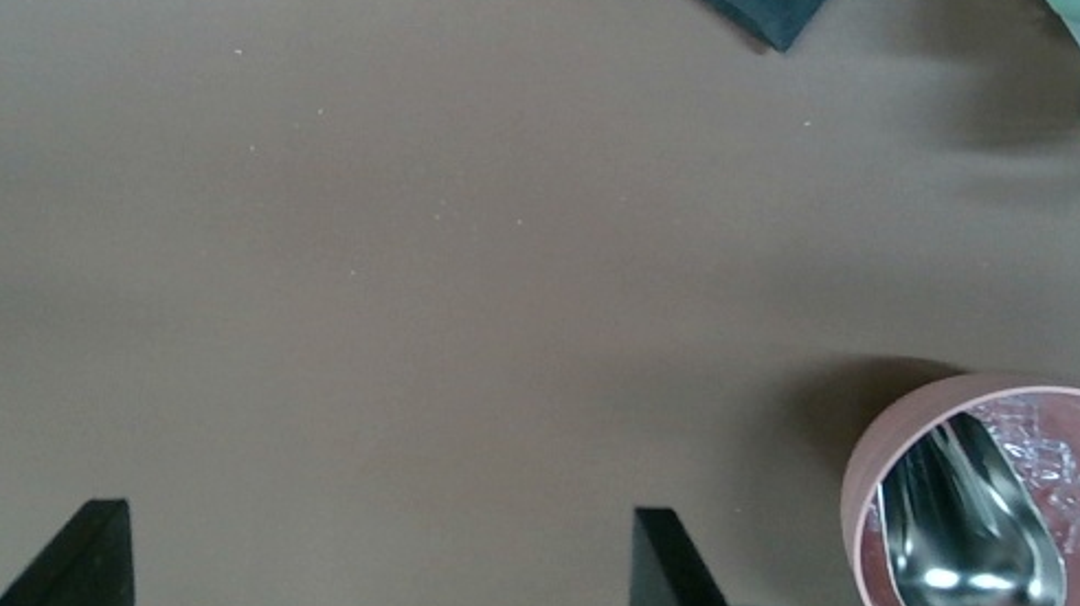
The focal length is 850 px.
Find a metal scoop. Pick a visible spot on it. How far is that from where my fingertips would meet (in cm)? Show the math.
Where the fingertips would meet: at (388, 525), depth ≈ 16.4 cm
Metal scoop: at (973, 554), depth ≈ 52.8 cm
Ahead = object depth − fingertip depth = 52.8 − 16.4 = 36.4 cm
Right of the fingertips ≈ 34.2 cm
Down from the fingertips ≈ 15.2 cm
Straight-line distance = √(ahead² + right² + down²) = √(36.4² + 34.2² + 15.2²) = 52.2 cm
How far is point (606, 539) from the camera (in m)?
0.61
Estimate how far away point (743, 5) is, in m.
0.53
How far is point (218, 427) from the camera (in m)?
0.61
